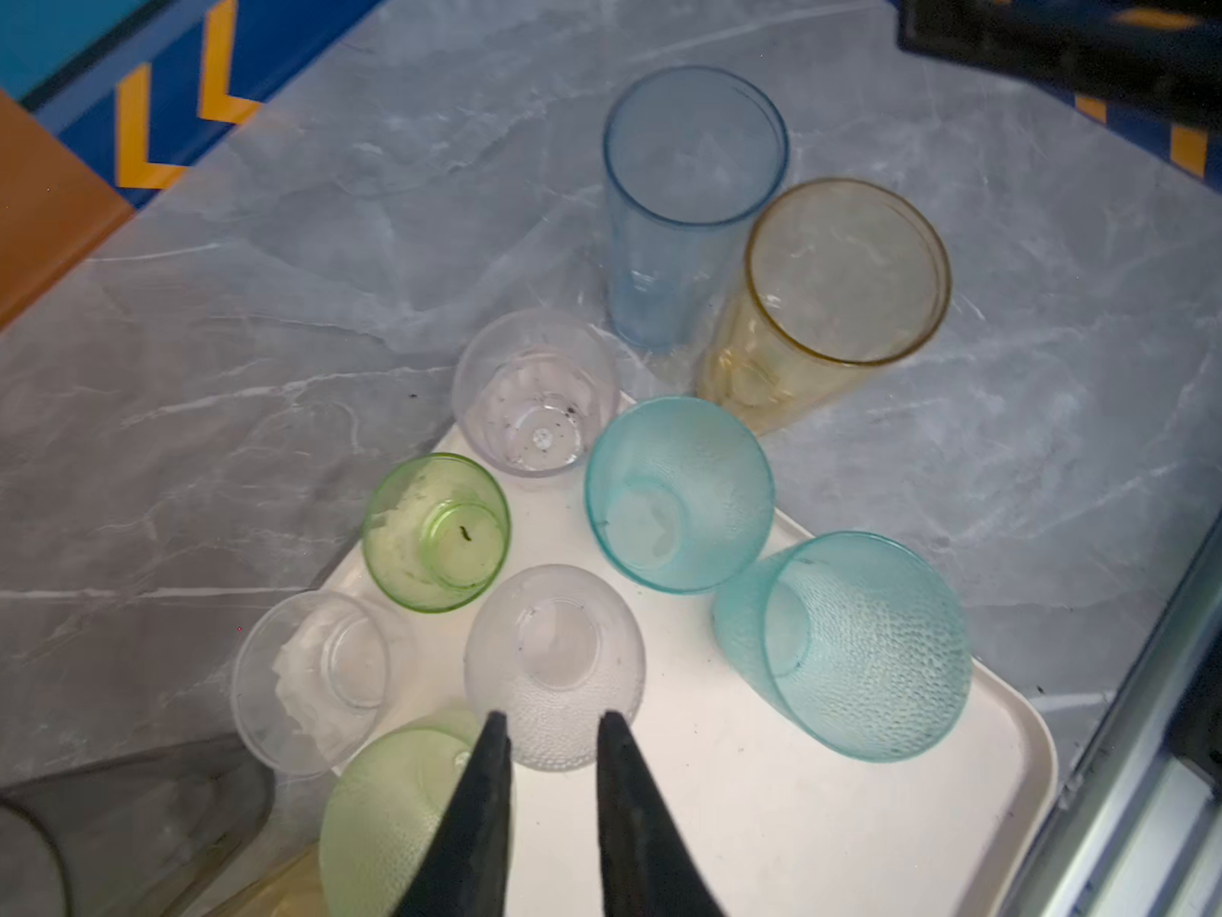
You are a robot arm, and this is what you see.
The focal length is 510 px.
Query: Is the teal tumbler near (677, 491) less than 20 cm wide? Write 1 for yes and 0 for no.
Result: 1
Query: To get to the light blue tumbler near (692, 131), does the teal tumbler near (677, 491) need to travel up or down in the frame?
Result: Up
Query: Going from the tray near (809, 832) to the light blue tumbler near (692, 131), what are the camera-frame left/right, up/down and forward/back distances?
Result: Left 6.9 cm; up 35.0 cm; back 1.7 cm
